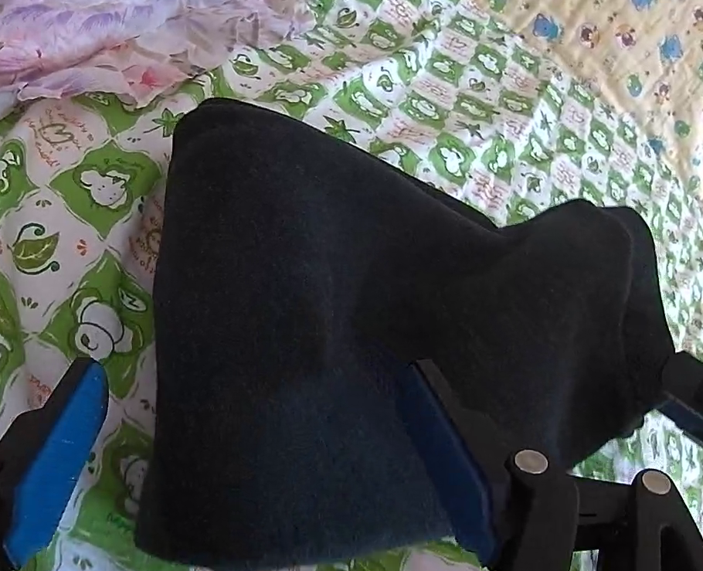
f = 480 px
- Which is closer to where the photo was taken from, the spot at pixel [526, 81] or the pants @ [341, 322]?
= pants @ [341, 322]
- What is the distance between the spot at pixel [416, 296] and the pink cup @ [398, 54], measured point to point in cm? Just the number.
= Pink cup not found.
